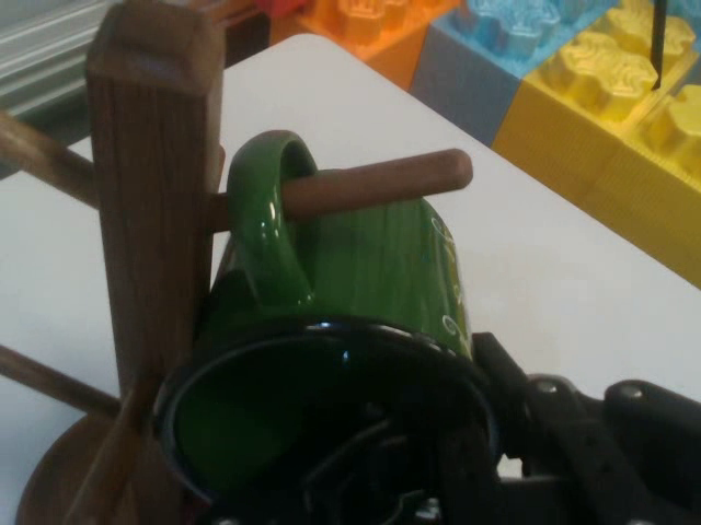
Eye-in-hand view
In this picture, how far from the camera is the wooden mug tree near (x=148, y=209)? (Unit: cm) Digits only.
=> 14.2
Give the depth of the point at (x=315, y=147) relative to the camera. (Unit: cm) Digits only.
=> 61.3
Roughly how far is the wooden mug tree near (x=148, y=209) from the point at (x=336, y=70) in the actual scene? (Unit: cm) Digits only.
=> 58.6
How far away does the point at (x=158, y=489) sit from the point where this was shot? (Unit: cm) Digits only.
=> 26.9
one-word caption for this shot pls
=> Hanging
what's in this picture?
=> A green mug with a dark rim hangs by its handle from a wooden rack on a white table, with a black gripper in front and big colourful toy-style blocks behind.
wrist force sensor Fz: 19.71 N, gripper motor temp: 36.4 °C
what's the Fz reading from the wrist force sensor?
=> The wrist force sensor reads 19.71 N for Fz.
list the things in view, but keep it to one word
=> Mug
